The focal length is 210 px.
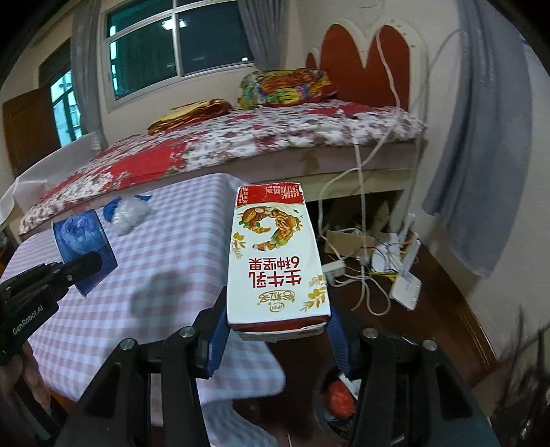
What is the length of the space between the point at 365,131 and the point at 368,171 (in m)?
0.15

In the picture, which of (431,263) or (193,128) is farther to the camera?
(193,128)

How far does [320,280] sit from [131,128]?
2448 mm

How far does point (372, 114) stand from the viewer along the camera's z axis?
597 mm

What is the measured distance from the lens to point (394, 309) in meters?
0.63

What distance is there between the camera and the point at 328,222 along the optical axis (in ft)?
2.84

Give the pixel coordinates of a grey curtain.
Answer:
(488, 137)

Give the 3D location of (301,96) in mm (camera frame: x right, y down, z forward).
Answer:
(150, -857, 1080)

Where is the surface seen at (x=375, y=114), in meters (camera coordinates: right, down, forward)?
(0.345, -0.427, 0.590)

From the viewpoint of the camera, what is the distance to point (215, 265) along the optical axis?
281 mm

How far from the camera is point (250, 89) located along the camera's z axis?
47.26 inches

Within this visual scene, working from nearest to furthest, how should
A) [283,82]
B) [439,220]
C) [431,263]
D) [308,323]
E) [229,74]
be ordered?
[308,323] < [439,220] < [431,263] < [283,82] < [229,74]

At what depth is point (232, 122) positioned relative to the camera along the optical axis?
750mm

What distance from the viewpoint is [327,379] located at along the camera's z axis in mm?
388

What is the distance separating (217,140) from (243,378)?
563 mm

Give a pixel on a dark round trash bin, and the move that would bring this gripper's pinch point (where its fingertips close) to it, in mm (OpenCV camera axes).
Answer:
[340,398], offset (133, 306, 207)

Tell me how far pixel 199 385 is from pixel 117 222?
1.184 feet

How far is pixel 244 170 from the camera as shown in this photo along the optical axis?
57.3cm

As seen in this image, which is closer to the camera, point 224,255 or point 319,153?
point 224,255
